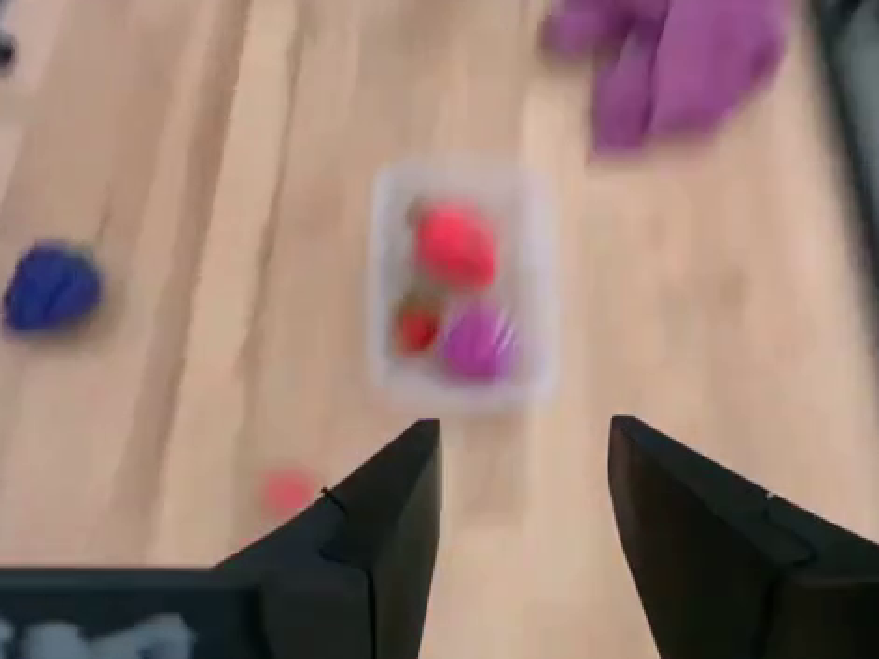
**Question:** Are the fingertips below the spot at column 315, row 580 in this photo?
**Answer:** No.

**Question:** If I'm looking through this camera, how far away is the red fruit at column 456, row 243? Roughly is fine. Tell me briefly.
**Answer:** 41 centimeters or so.

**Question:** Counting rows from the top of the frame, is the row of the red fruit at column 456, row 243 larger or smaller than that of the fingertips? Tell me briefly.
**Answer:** The row number is smaller for the red fruit at column 456, row 243.

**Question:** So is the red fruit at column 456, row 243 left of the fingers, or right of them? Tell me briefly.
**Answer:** The answer is left.

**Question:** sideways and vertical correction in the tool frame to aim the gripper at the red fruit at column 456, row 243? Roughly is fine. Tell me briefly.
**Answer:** Move 2 centimeters to the left and 3 centimeters down.

